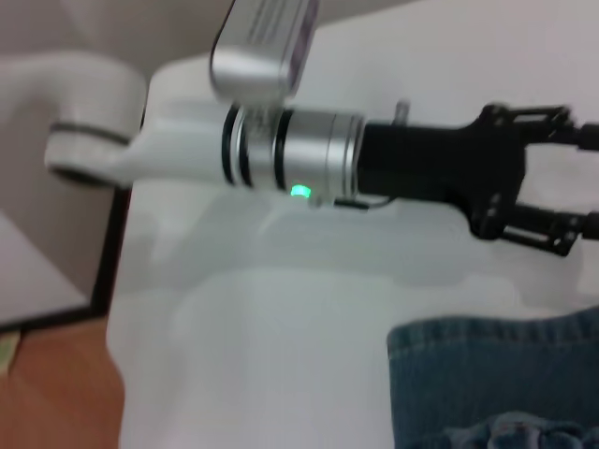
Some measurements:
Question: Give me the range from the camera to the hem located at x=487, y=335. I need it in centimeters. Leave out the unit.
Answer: 36.5

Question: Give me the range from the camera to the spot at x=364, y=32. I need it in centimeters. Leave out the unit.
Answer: 63.0

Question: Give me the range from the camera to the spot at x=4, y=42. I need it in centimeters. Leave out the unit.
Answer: 91.4

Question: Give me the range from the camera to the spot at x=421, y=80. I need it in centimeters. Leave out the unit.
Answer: 55.5

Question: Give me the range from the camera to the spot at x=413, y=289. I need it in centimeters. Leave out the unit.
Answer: 40.5

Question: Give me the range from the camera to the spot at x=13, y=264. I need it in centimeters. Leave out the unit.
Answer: 121.5

